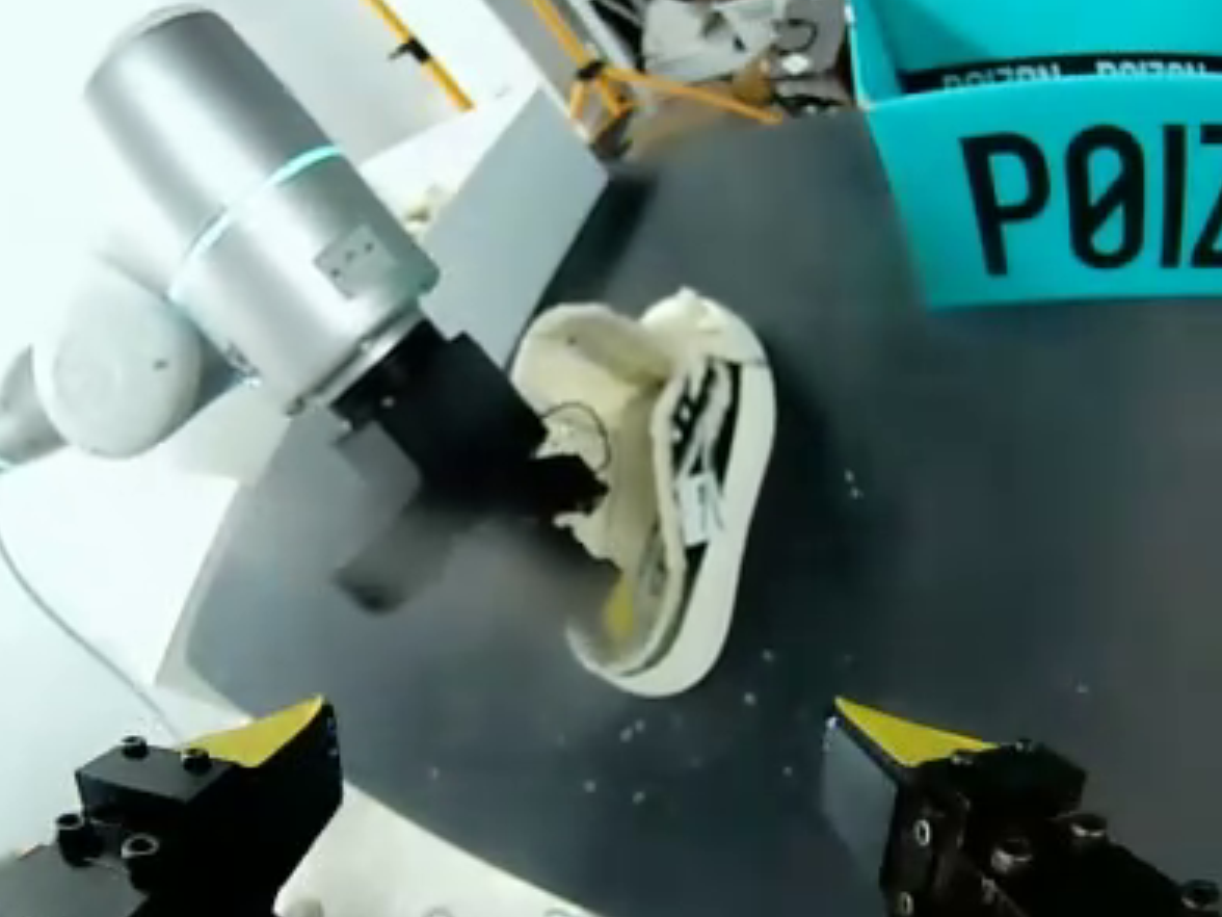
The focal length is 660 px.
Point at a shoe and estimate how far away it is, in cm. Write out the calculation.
Position in the image: (678, 497)
Endpoints: (632, 317), (704, 681)
Apparent span = √((704 − 632)² + (681 − 317)²) = 371 px
Actual span ≈ 19.5 cm
Distance = focal length × actual span / apparent span = 660 × 19.5 / 371 = 34.7 cm
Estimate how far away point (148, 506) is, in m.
1.38
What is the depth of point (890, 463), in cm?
34.4
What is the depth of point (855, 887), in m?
0.24
